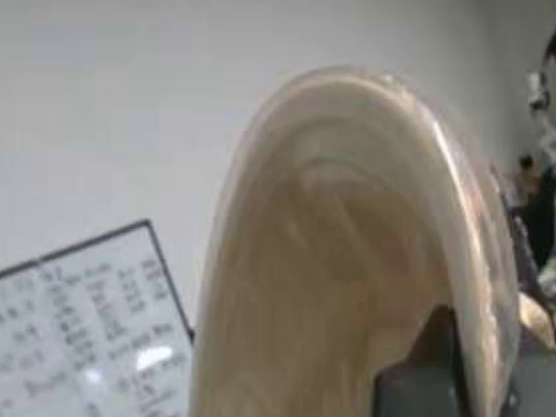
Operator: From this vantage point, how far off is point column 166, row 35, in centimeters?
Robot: Around 355.0 centimeters
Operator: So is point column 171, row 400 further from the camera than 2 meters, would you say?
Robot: Yes
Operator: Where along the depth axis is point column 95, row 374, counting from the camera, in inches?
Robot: Around 104.7 inches
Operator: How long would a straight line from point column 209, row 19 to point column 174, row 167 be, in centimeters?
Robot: Around 78.9 centimeters
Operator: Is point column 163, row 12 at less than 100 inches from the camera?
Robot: No
